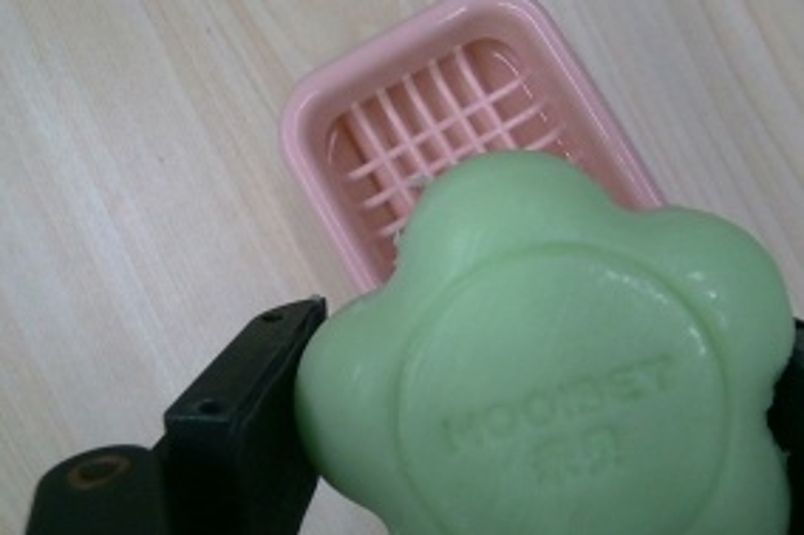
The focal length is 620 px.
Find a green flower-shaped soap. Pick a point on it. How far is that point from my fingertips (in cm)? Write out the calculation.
Where the fingertips would meet: at (512, 329), depth ≈ 11.2 cm
Green flower-shaped soap: at (536, 386), depth ≈ 6.7 cm
Forward = object depth − fingertip depth = 6.7 − 11.2 = -4.5 cm
Right of the fingertips ≈ -0.1 cm
Down from the fingertips ≈ 0.4 cm
Distance = √(forward² + right² + down²) = √((-4.5)² + (-0.1)² + 0.4²) = 4.5 cm
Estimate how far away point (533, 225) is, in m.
0.069
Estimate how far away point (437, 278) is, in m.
0.069
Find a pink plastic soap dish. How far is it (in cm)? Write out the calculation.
Position in the image: (465, 86)
Edges: (326, 226), (589, 81)
Apparent size = √((589 − 326)² + (226 − 81)²) = 300 px
Real size ≈ 8.3 cm
Distance from the camera = focal length × real size ÷ apparent size = 620 × 8.3 ÷ 300 = 17.2 cm
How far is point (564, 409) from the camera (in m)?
0.067
